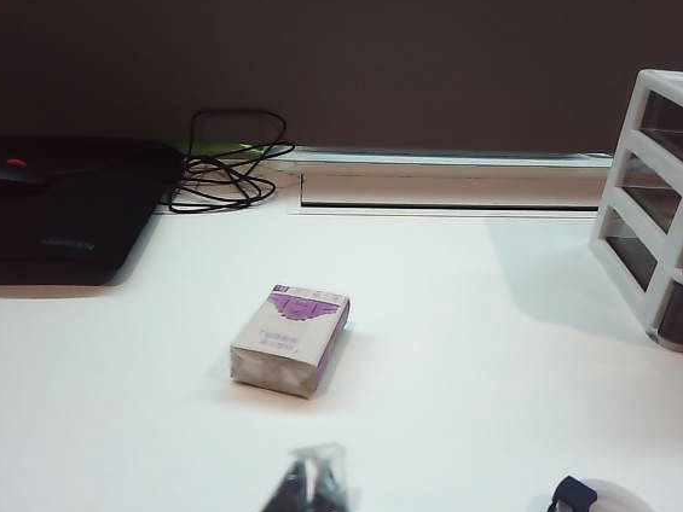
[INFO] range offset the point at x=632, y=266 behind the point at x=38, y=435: 13.3 cm
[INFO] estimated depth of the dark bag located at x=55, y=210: 47.2 cm
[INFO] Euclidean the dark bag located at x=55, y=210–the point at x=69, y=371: 18.4 cm
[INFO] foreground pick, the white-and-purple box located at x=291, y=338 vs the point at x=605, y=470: the point at x=605, y=470
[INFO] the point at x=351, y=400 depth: 32.6 cm
